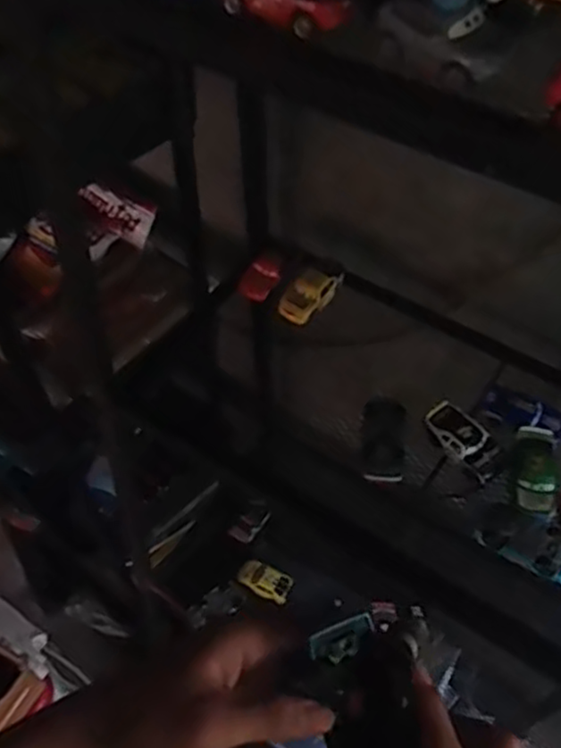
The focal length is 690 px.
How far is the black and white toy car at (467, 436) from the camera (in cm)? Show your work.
Opposite edges: (424, 416), (495, 471)
True span ~ 7.2 cm
Span in pixels = sqrt((495 - 424)**2 + (471 - 416)**2) = 90 px
Depth = focal length * true span / span in pixels = 690 * 7.2 / 90 = 55.2 cm
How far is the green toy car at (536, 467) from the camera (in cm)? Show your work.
Opposite edges: (535, 426), (530, 514)
True span ~ 6.9 cm
Span in pixels = sqrt((535 - 530)**2 + (514 - 426)**2) = 88 px
Depth = focal length * true span / span in pixels = 690 * 6.9 / 88 = 54.1 cm
